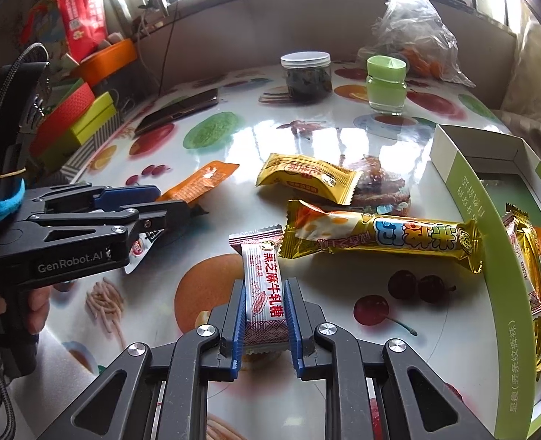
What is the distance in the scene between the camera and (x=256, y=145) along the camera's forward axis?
23.0 centimetres

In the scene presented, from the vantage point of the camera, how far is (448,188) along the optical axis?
14.7 cm

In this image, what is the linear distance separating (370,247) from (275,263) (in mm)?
53

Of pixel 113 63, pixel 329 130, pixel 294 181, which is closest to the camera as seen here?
pixel 294 181

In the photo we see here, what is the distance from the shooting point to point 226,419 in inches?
3.44

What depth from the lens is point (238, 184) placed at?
0.20m

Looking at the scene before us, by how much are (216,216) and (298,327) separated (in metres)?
0.12

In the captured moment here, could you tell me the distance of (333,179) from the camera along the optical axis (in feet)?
0.52

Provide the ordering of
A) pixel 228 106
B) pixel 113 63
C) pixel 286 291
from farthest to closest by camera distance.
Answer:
pixel 113 63, pixel 228 106, pixel 286 291

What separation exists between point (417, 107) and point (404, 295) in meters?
0.27

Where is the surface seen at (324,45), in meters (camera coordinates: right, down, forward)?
(0.131, -0.415, 0.416)

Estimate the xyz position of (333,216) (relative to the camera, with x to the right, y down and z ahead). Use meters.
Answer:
(0.035, -0.002, 0.124)

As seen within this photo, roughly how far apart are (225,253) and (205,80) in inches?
20.09

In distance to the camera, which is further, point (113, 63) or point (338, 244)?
point (113, 63)

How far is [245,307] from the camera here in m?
0.10

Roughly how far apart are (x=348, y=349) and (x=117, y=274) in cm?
18.5

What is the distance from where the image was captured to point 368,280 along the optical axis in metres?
0.12

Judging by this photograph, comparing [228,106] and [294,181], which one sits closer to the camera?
[294,181]

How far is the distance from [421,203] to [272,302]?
5.25 inches

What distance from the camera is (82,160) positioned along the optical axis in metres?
0.36

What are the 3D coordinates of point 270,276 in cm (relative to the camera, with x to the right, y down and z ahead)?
(0.0, 2.8, 11.4)

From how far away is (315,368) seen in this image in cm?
6.2

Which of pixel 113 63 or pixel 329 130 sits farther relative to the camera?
pixel 113 63
